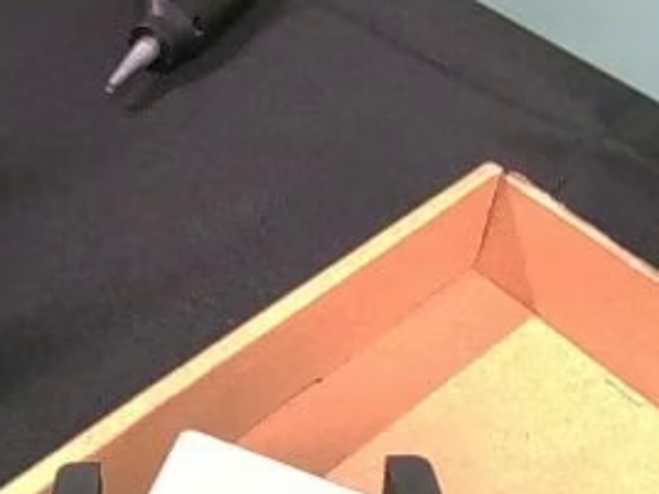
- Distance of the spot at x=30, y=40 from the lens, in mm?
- The spot at x=30, y=40 sits about 359 millimetres away.
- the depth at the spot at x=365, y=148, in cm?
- Looks like 34.0 centimetres.
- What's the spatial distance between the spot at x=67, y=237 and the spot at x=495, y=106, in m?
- I'd say 0.162 metres.
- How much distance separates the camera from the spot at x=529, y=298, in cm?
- 29.8 centimetres.
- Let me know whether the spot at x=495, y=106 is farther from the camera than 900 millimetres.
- no
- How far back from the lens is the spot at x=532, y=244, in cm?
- About 28.6 centimetres.
